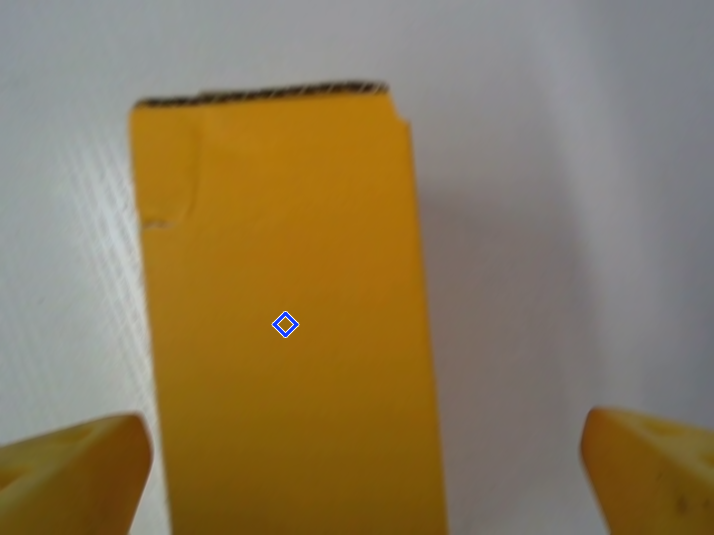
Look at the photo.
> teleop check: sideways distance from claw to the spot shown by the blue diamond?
Left by 1.2 centimetres.
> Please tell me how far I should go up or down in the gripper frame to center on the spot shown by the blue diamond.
Up by 3.8 centimetres.
